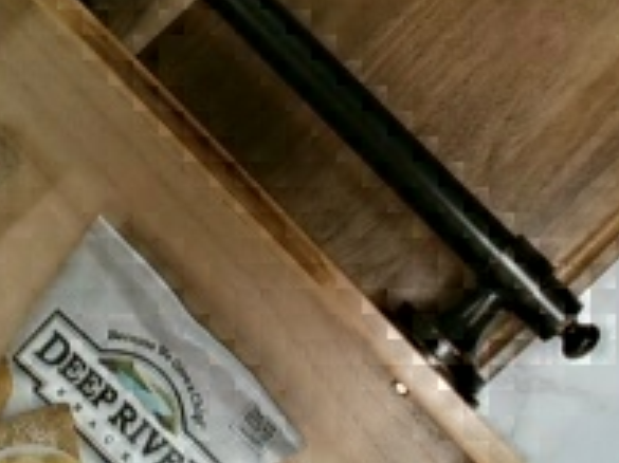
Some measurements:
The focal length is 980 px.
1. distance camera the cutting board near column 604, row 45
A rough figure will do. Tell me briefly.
Maybe 44 centimetres.
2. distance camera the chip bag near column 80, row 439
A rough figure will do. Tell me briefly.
Maybe 40 centimetres.
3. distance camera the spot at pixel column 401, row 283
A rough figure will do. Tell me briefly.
Maybe 44 centimetres.
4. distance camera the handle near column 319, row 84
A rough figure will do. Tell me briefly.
Maybe 38 centimetres.
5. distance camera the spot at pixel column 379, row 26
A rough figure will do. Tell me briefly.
Maybe 45 centimetres.
